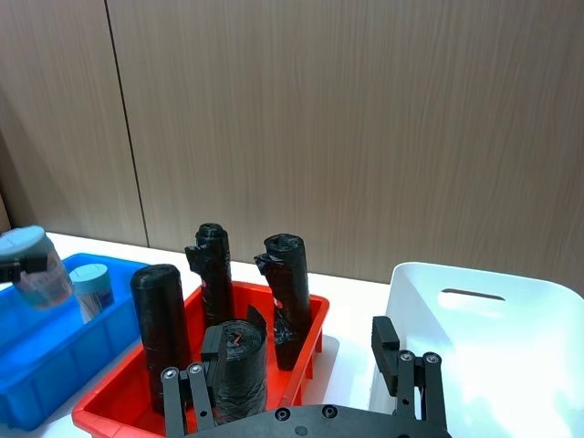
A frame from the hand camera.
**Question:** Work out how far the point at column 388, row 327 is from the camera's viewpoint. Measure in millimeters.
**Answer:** 149 mm

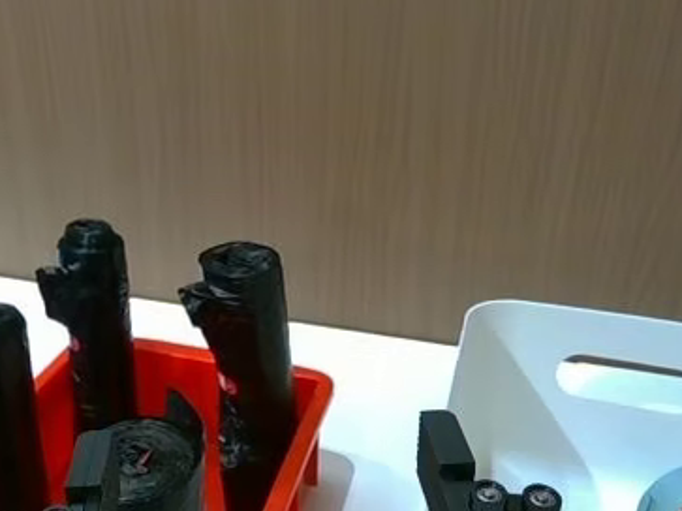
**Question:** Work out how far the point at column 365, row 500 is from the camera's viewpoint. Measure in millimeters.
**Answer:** 474 mm

